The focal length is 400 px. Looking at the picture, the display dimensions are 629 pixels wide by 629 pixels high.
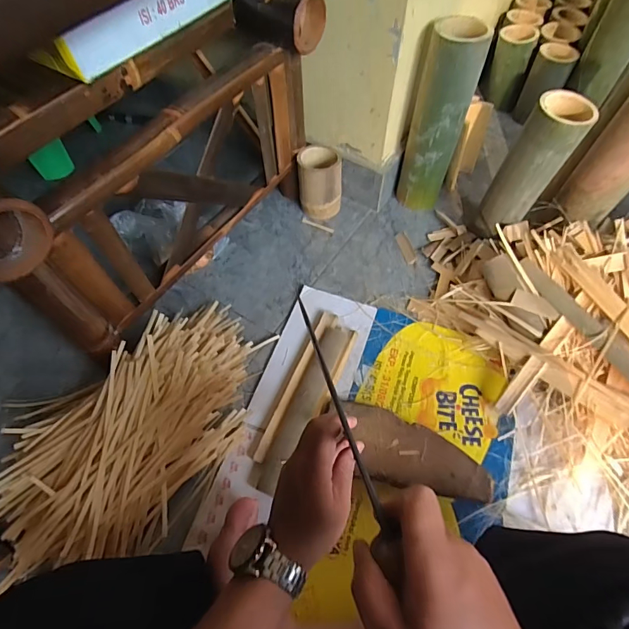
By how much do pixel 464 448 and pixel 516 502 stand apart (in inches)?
3.66

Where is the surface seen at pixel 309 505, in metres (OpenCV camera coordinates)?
(-0.004, 0.177, 0.368)

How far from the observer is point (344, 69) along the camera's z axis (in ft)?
2.21

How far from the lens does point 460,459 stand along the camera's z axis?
1.848 feet

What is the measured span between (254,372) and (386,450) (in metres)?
0.24

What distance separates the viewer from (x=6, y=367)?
0.69m

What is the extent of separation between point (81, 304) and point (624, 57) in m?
1.12

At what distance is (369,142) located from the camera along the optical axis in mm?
761

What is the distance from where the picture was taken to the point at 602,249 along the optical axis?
671mm

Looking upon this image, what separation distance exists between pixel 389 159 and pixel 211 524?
0.71 meters

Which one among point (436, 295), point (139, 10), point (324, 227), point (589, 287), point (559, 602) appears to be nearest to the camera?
point (559, 602)

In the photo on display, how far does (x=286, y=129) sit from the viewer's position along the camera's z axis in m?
0.72

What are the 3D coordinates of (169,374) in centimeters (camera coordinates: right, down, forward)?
(-21.1, 8.7, 57.9)

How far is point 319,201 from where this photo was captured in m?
0.81

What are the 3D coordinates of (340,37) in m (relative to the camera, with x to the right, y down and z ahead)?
(0.042, -0.444, 0.636)

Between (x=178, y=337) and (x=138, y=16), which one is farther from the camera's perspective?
(x=178, y=337)

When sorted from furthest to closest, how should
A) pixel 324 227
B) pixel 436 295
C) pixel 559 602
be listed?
1. pixel 324 227
2. pixel 436 295
3. pixel 559 602

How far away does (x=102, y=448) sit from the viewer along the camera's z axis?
533mm

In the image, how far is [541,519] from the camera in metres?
0.55

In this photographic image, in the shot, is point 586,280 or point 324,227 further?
point 324,227

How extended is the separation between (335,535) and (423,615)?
0.556ft

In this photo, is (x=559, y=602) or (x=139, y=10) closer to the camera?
(x=559, y=602)

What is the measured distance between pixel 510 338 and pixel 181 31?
664 millimetres
